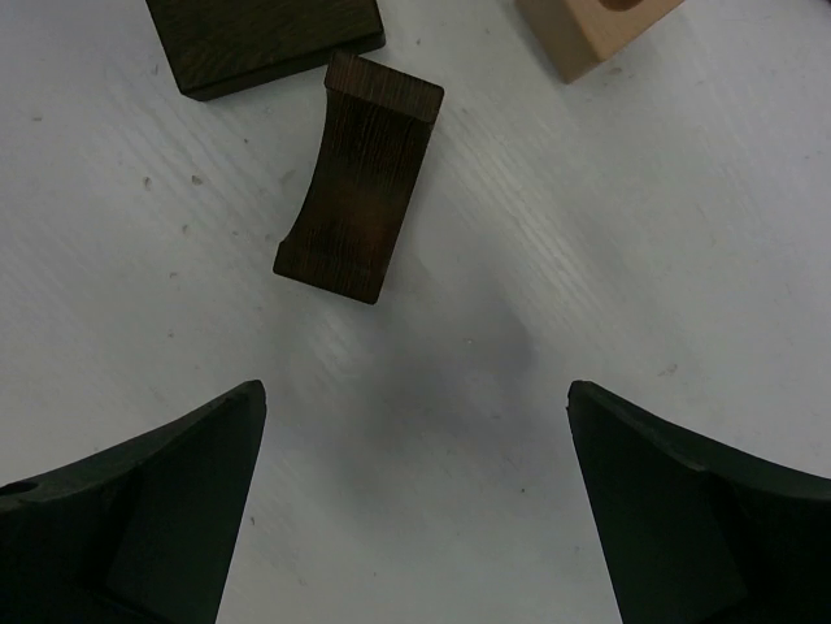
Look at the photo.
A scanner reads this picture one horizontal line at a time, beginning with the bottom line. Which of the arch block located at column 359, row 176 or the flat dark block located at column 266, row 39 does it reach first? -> the arch block
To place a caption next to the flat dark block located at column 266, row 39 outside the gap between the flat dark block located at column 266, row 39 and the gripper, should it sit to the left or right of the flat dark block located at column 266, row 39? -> left
